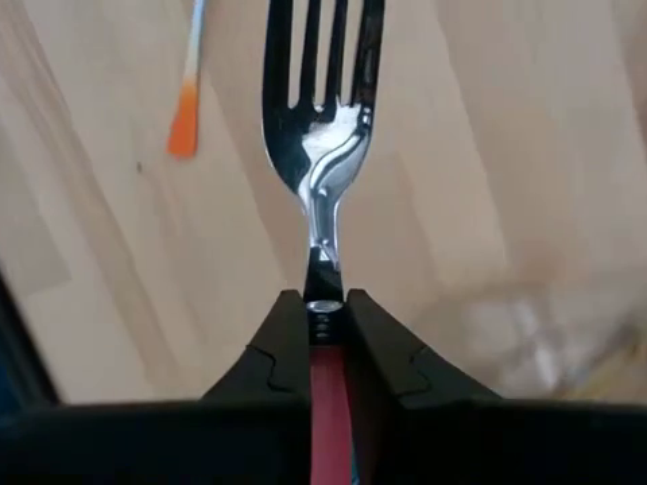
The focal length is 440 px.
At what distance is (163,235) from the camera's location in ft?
0.922

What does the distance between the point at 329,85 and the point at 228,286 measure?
0.675 ft

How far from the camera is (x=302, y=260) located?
0.942ft

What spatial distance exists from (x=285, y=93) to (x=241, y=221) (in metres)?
0.182

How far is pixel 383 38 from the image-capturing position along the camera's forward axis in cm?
26.5

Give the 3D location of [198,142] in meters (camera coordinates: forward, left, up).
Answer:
(0.270, 0.079, 0.063)

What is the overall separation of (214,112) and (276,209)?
7.2cm

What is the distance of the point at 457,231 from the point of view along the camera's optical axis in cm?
28.5

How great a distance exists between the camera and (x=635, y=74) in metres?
0.270

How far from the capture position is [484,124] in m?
0.273

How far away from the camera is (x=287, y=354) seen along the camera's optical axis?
71 mm

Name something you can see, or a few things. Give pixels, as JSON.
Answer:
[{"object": "pink-red handle", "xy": [326, 384]}]

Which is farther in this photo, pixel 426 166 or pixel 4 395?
pixel 4 395

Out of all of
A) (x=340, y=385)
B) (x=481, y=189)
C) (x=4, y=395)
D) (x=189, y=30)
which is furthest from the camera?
(x=4, y=395)

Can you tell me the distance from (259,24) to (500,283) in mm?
221

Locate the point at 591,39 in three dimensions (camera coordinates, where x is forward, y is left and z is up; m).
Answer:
(0.265, -0.154, 0.117)

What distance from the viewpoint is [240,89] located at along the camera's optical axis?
0.867 ft

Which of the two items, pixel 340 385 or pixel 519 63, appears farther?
pixel 519 63
